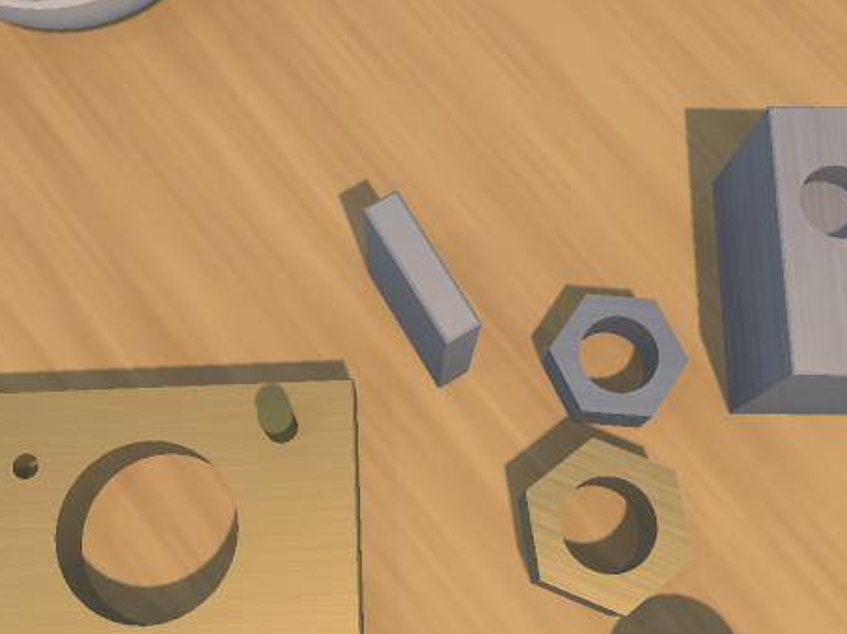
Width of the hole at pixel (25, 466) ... 6 millimeters
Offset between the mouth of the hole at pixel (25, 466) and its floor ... 10 millimeters
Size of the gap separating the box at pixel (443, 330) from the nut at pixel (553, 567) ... 36 millimeters
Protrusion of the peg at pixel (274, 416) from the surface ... 15 millimeters
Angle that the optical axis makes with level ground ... 74 deg
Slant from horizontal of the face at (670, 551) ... 0 deg
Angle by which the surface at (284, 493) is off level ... 0 deg
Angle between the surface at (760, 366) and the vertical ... 0 deg
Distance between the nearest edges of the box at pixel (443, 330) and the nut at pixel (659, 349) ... 21 millimeters
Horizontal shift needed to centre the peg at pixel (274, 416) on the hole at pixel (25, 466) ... 64 millimeters
